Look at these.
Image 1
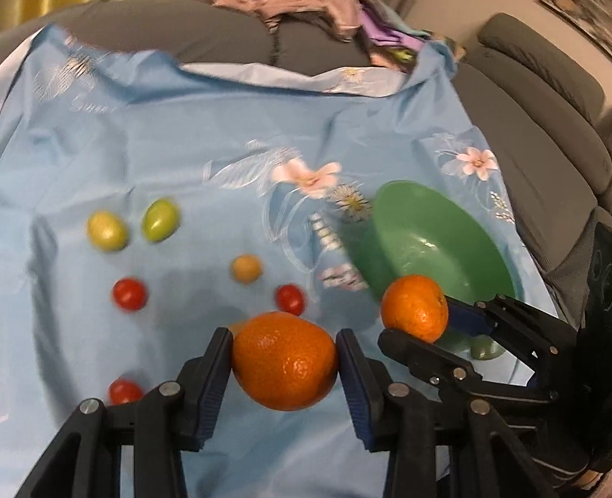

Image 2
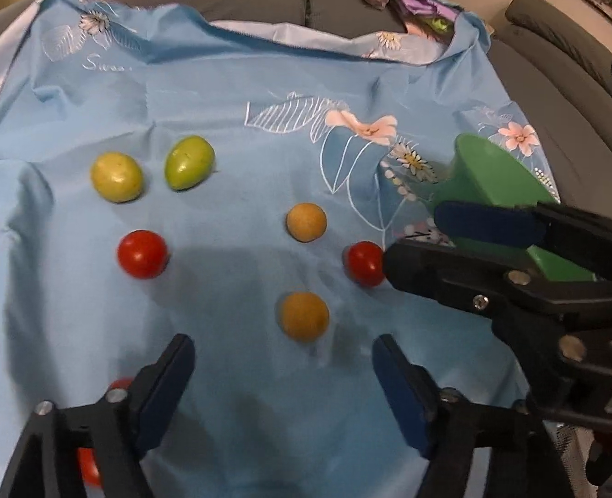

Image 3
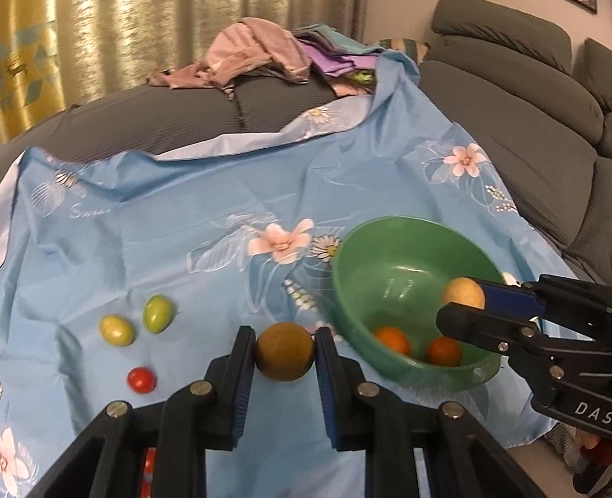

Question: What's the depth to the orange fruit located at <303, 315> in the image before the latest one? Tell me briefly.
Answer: Approximately 5.5 inches.

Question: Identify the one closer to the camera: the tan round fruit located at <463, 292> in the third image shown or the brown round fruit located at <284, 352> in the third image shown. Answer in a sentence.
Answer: Pretty sure it's the brown round fruit.

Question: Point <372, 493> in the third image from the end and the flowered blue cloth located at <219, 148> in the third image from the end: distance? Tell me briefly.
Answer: About 16.8 inches, straight-line.

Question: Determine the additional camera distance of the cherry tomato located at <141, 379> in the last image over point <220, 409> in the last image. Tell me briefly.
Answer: 5.9 inches farther.

